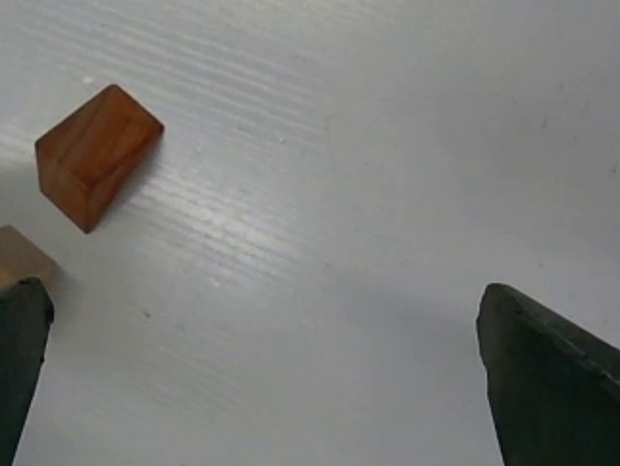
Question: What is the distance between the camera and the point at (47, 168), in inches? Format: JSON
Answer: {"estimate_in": 11.6}

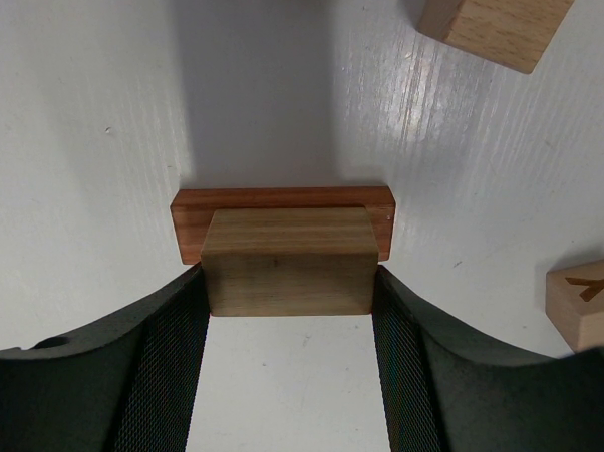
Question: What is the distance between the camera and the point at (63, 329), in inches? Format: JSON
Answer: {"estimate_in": 8.3}

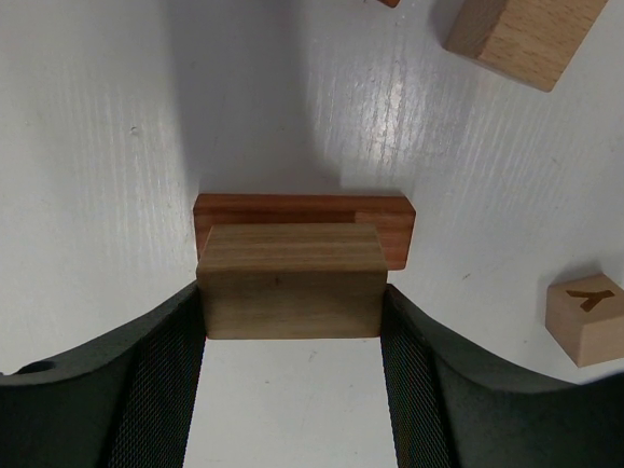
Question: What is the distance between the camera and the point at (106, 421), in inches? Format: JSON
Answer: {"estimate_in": 2.9}

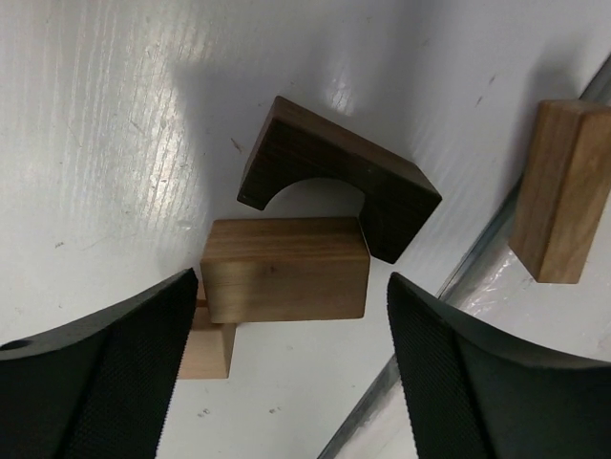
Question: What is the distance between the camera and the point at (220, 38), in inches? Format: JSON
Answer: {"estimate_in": 4.7}

